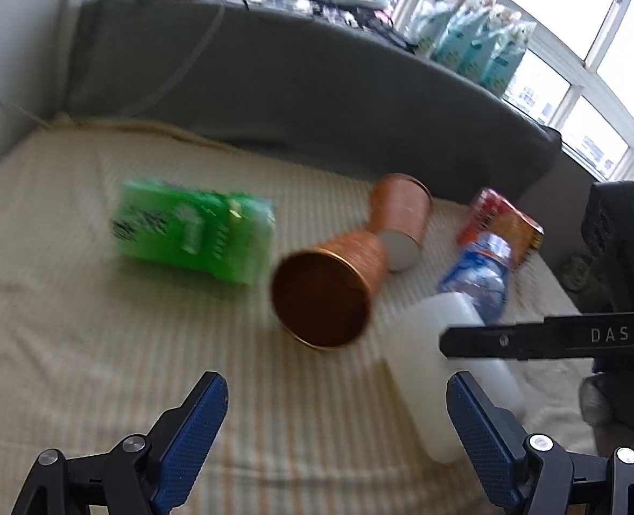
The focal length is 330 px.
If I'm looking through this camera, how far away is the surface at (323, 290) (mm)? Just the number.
249

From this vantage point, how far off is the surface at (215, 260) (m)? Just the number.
0.216

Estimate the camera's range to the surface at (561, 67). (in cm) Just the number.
97.5

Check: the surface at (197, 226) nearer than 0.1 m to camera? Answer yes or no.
No.

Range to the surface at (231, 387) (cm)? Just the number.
18.4

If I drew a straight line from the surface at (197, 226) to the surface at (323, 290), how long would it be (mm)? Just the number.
104

